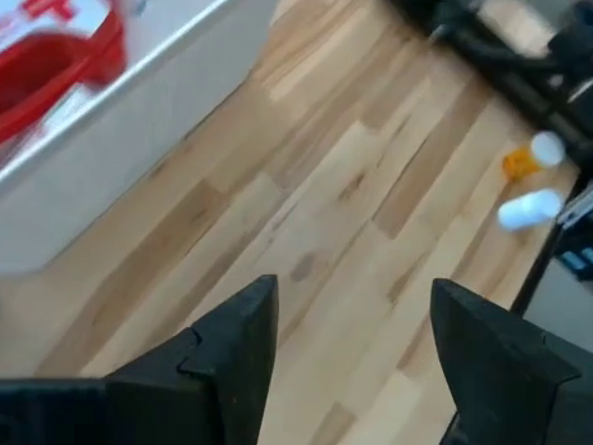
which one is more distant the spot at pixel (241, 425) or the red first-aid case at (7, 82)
red first-aid case at (7, 82)
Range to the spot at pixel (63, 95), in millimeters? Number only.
388
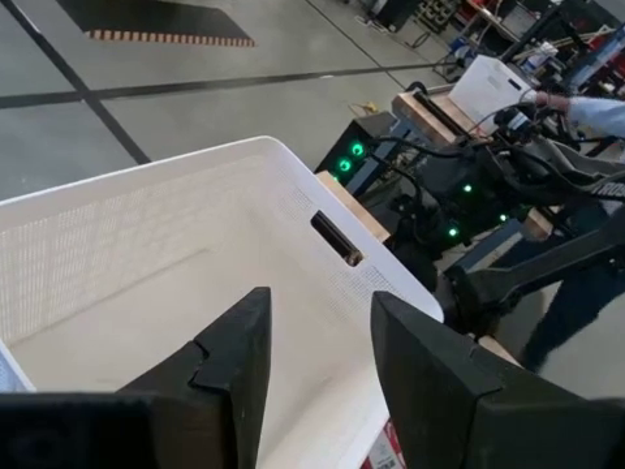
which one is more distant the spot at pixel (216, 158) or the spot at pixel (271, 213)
spot at pixel (271, 213)
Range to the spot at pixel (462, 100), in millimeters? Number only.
1864
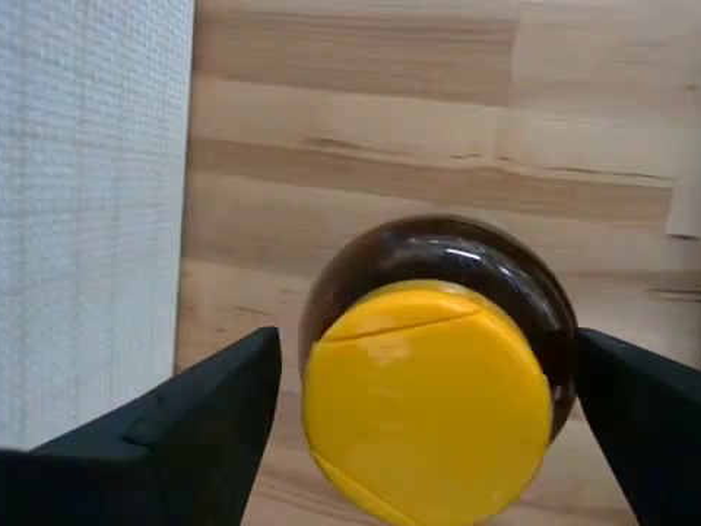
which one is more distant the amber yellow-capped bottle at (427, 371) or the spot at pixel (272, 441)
spot at pixel (272, 441)
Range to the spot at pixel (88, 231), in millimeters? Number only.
178
